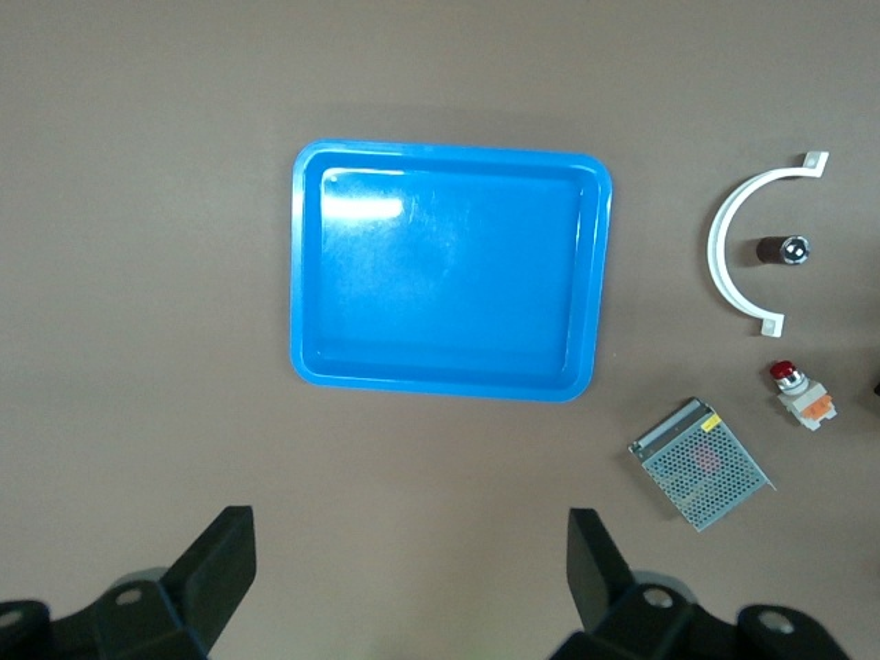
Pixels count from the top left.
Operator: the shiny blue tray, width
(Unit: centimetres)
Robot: 33.6
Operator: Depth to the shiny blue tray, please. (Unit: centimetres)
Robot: 59.8
